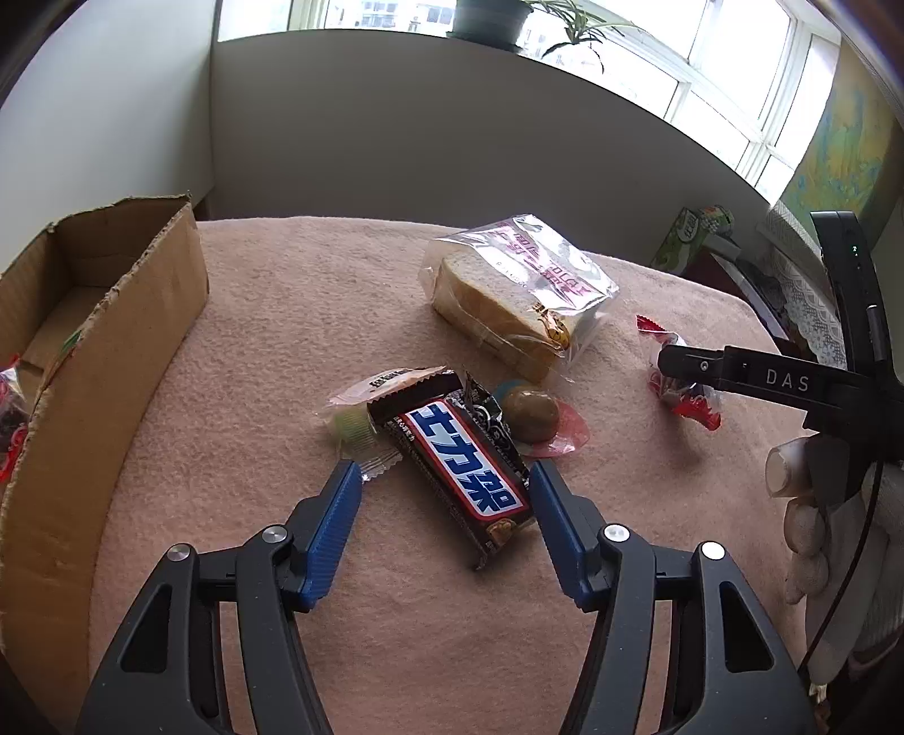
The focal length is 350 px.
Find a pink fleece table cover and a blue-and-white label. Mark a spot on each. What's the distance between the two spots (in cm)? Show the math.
Pink fleece table cover: at (418, 644), depth ≈ 9.3 cm
Blue-and-white label: at (434, 424), depth ≈ 13.5 cm
Offset across the image ≈ 7.3 cm
Depth offset = 13.5 − 9.3 = 4.2 cm
Total distance = √(offset across the image² + depth offset²) = √(7.3² + 4.2²) = 8.4 cm
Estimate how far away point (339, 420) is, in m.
0.14
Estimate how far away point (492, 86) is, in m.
0.47
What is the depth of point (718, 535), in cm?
13.7
